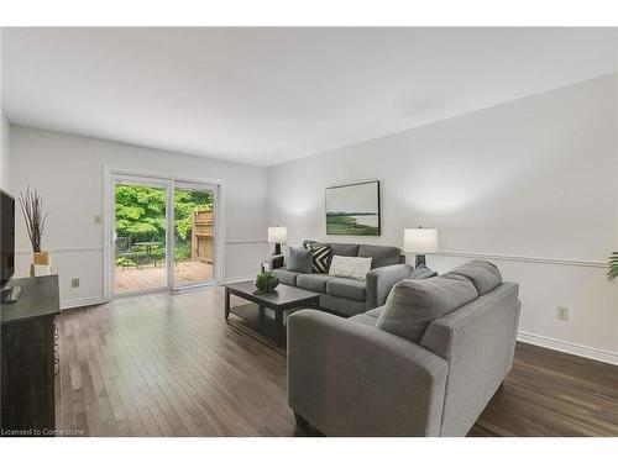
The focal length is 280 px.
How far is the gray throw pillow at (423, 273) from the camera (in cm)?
254.9
